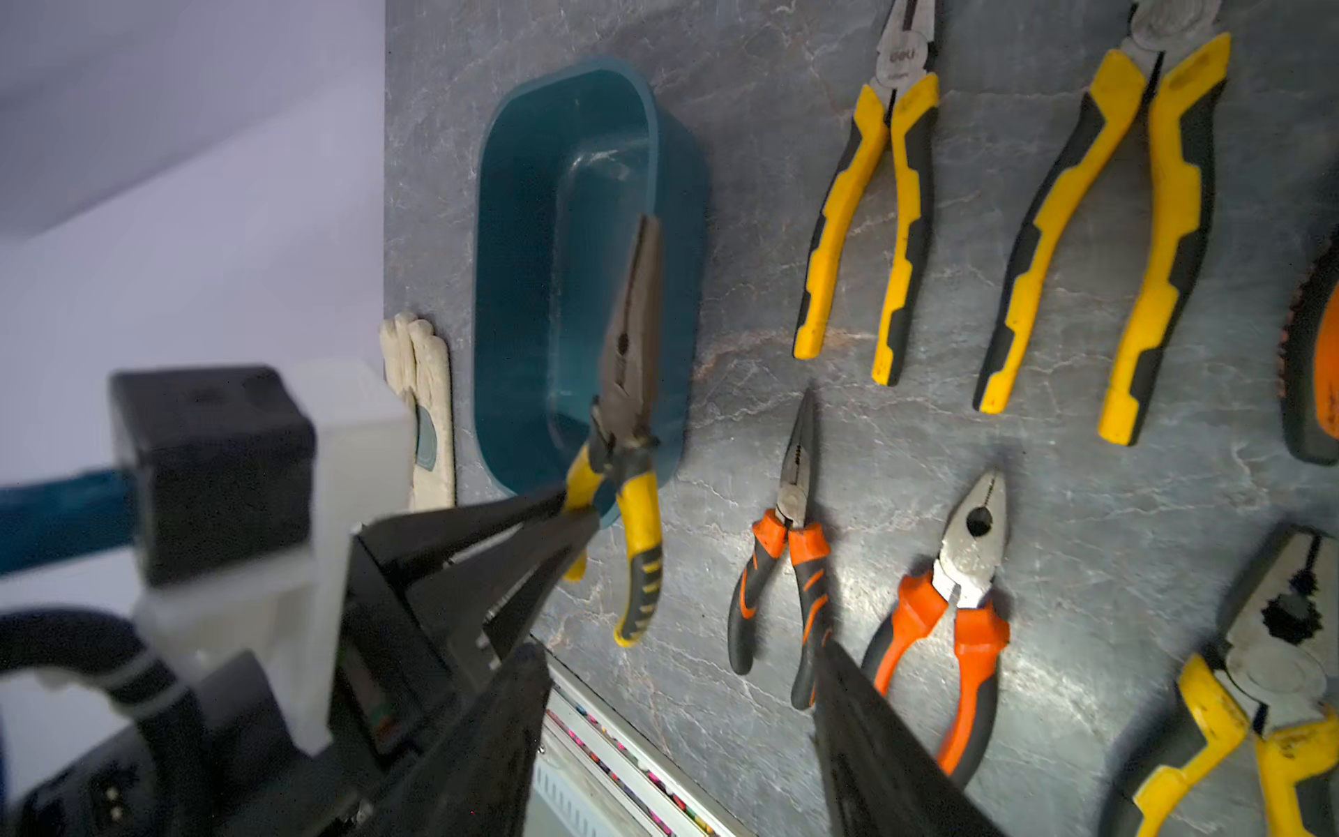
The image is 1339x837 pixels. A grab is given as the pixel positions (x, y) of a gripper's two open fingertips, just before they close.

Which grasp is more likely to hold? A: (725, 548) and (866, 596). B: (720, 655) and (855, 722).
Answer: A

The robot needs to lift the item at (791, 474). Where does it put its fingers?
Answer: [[742, 519], [854, 574]]

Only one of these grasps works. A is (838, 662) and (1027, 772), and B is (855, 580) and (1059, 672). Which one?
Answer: B

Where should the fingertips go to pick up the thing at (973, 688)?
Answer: [[879, 573], [1040, 650]]

